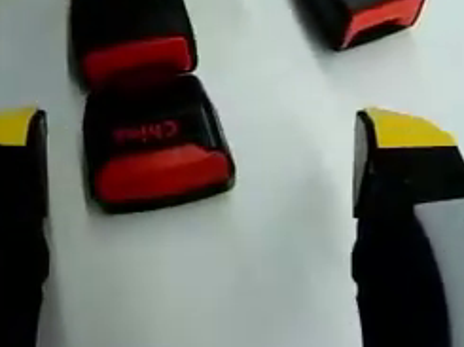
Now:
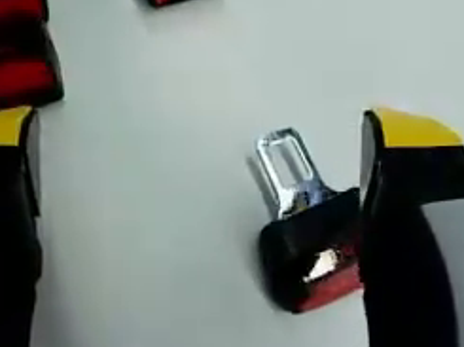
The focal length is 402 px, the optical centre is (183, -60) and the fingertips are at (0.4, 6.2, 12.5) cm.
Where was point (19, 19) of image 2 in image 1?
[165, 75]
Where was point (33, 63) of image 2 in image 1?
[196, 146]
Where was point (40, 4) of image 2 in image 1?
[189, 49]
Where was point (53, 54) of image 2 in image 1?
[217, 125]
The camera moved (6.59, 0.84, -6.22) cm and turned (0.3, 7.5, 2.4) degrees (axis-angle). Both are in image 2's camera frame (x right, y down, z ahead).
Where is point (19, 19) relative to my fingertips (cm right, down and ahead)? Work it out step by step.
Match in image 1: (165, 75)
Lens distortion: too large to triangulate
Depth by eye ~ 21.1 cm
Right of the camera ~ -9.3 cm
Down from the camera ~ 4.5 cm
From the fingertips = (right, down, depth) - fingertips = (-9.3, 4.5, 21.1) - (0.4, 6.2, 12.5) = (-9.7, -1.7, 8.6) cm
Would closing now pinch that exact spot? no
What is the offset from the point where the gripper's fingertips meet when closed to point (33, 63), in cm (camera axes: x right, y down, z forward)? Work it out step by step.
Match in image 1: (196, 146)
Lens distortion: too large to triangulate
Depth by eye ~ 18.0 cm
Right of the camera ~ -7.3 cm
Down from the camera ~ 6.0 cm
From the fingertips = (right, down, depth) - fingertips = (-7.3, 6.0, 18.0) - (0.4, 6.2, 12.5) = (-7.7, -0.2, 5.5) cm
Would closing now pinch that exact spot? no
